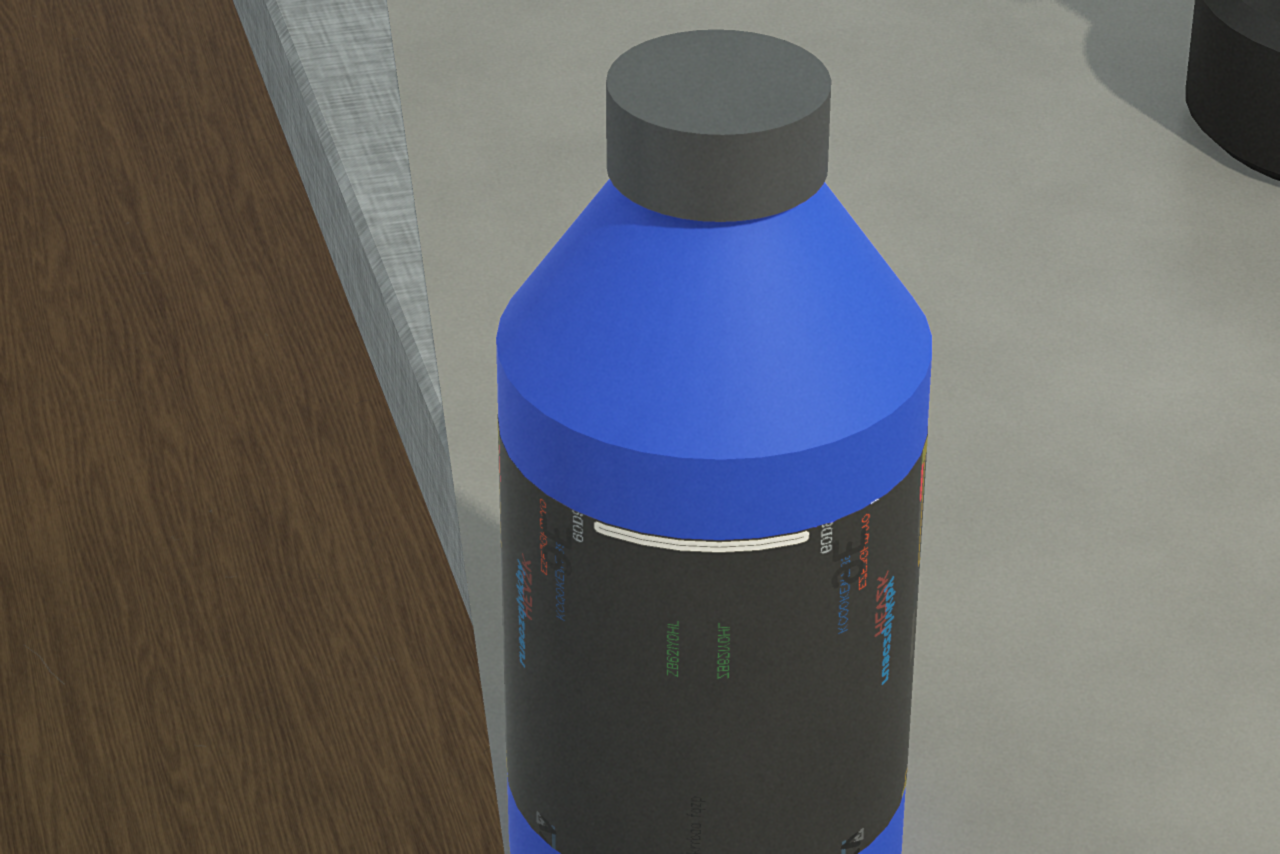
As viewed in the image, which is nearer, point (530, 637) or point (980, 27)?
point (530, 637)

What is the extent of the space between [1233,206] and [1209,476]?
3.91 inches

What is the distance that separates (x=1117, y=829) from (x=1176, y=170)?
0.213 metres

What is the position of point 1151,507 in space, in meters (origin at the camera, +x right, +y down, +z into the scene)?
(0.091, 0.014, 0.587)

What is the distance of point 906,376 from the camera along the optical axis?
1.475 ft

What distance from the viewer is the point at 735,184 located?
431 millimetres

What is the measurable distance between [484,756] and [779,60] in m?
1.562

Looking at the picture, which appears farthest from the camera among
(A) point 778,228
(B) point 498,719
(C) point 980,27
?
(C) point 980,27

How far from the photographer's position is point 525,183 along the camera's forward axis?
2.242ft

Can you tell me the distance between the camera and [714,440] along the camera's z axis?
1.431ft

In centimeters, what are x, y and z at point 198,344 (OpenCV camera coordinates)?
(-31.7, -5.9, 236.8)

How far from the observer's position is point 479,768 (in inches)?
77.69

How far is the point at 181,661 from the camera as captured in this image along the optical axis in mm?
2059

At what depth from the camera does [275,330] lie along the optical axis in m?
2.384

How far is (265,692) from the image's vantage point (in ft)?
6.672

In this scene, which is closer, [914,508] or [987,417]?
[914,508]

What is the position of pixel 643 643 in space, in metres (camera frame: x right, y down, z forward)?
(0.000, 0.030, 0.455)

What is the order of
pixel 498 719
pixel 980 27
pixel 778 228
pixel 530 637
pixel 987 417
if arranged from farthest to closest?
pixel 980 27
pixel 987 417
pixel 498 719
pixel 530 637
pixel 778 228

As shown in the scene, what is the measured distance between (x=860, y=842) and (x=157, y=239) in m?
2.054

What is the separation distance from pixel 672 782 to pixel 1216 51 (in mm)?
275

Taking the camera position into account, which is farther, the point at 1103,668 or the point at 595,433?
the point at 1103,668

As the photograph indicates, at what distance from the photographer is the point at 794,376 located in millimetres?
438

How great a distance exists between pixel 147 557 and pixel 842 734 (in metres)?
1.718
